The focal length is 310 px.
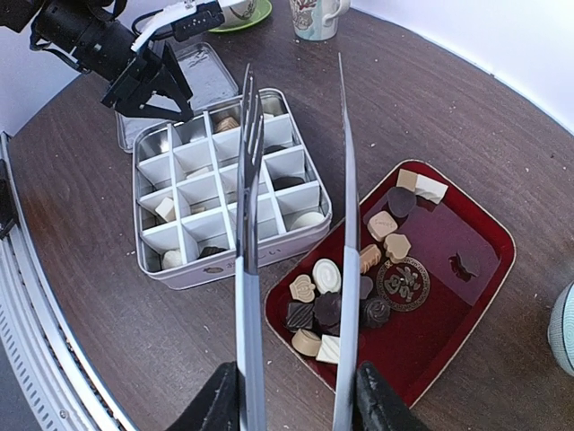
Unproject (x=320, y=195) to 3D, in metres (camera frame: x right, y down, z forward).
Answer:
(0.028, -0.017, 0.288)

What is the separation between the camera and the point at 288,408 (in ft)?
0.775

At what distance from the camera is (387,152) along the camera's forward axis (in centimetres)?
34.9

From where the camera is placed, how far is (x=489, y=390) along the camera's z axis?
0.221m

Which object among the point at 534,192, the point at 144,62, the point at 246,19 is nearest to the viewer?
the point at 144,62

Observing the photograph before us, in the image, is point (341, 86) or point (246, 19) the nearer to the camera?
point (341, 86)

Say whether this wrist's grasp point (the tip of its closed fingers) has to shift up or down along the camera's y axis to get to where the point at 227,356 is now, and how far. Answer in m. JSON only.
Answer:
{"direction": "down", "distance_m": 0.080}

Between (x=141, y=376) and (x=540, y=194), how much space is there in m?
0.521

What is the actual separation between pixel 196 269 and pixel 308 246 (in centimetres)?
10.7

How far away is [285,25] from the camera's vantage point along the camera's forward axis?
491mm

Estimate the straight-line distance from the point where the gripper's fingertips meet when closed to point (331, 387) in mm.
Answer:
164

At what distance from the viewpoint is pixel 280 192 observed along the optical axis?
27.5cm

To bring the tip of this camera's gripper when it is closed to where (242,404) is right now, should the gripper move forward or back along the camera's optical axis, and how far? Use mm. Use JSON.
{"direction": "back", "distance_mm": 18}

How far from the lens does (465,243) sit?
291mm

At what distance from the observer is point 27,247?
0.325 m

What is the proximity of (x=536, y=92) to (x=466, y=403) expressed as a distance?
50.5 cm

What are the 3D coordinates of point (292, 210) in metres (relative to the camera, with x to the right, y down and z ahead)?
(0.001, -0.003, 0.304)

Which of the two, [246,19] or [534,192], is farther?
[246,19]

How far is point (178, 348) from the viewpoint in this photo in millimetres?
266

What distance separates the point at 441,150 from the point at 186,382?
388 mm

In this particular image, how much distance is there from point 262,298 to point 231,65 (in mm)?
364

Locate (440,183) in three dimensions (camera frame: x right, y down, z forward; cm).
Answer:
(15.9, -3.1, 29.8)

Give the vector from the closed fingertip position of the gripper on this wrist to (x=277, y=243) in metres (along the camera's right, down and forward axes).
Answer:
(-0.014, -0.028, 0.168)

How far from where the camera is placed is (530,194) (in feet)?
1.017

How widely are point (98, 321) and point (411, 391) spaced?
0.330 m

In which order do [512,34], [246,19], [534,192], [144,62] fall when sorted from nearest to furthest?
[144,62] < [534,192] < [512,34] < [246,19]

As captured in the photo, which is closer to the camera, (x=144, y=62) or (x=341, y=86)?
(x=144, y=62)
